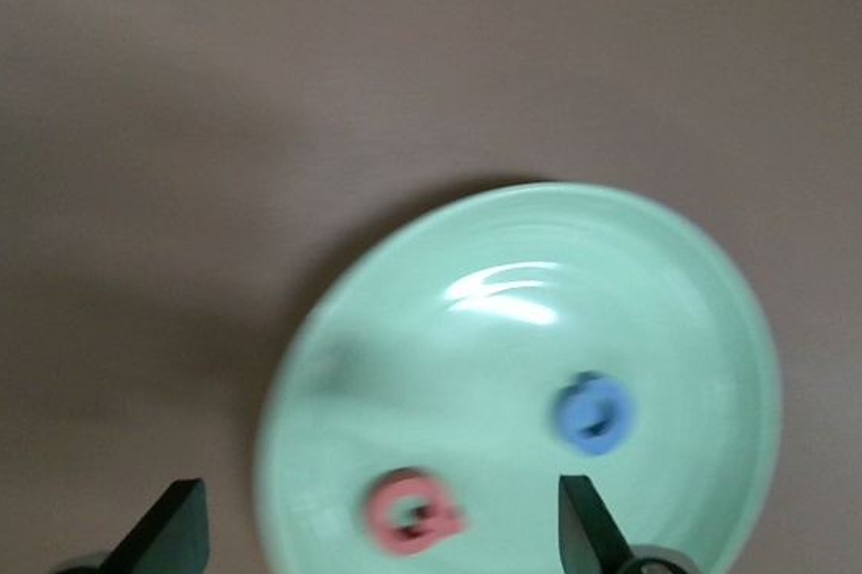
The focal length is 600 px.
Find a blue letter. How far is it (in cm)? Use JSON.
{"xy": [593, 414], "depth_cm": 24.2}
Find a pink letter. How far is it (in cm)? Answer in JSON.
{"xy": [414, 511], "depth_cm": 22.9}
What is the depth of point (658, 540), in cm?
25.6
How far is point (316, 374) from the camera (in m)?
0.202
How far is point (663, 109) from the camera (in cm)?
23.7
